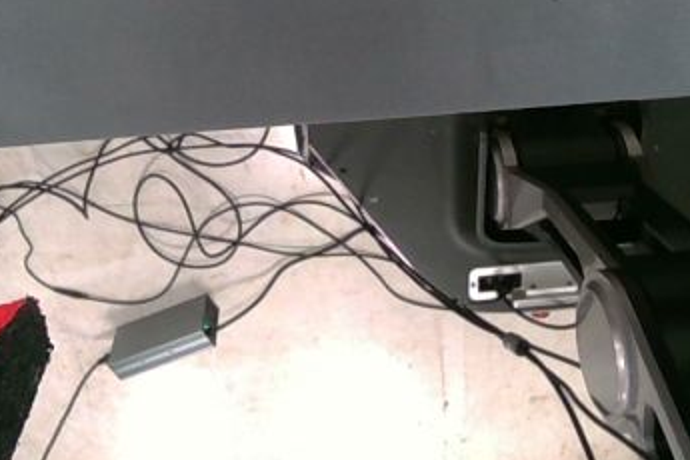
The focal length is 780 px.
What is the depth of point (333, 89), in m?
0.271
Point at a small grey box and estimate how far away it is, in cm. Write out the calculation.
Pixel: (179, 329)
Endpoints: (110, 356), (217, 317)
Span in pixels = sqrt((217 - 110)^2 + (356 - 317)^2) = 114 px
Real span: about 21.5 cm
Distance = focal length * real span / span in pixels = 780 * 21.5 / 114 = 147.1 cm
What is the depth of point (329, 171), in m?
0.994
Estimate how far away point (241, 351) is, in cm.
156.1
